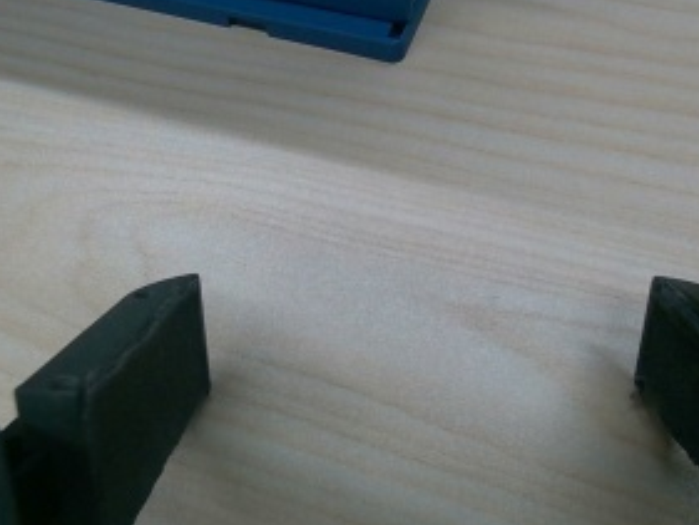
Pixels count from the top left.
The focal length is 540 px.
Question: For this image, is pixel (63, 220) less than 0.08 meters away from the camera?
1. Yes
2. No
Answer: 2. No

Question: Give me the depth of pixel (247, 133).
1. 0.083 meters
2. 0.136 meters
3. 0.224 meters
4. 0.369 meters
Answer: 2. 0.136 meters

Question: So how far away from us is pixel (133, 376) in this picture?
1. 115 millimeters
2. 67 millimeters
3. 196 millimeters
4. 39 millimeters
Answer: 2. 67 millimeters

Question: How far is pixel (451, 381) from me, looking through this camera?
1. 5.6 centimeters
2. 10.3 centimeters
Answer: 2. 10.3 centimeters

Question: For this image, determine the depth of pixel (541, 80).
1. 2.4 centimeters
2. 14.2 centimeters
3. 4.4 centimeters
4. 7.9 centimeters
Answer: 2. 14.2 centimeters

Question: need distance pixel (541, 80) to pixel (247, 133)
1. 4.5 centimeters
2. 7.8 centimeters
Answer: 2. 7.8 centimeters

